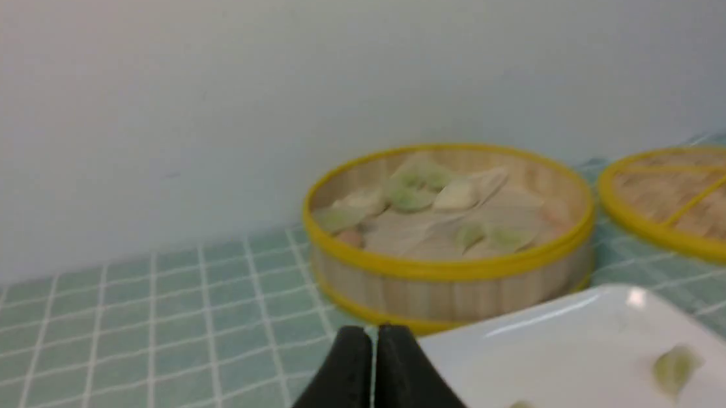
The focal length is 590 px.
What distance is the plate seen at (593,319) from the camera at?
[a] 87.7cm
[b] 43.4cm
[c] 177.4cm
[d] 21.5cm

b

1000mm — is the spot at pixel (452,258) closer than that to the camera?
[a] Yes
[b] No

a

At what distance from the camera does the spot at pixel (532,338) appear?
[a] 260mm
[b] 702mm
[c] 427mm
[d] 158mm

c

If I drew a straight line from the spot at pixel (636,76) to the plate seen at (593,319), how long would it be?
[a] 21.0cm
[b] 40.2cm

b

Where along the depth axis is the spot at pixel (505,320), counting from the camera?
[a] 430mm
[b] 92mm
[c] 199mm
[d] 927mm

a

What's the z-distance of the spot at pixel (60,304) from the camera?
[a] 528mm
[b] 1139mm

a

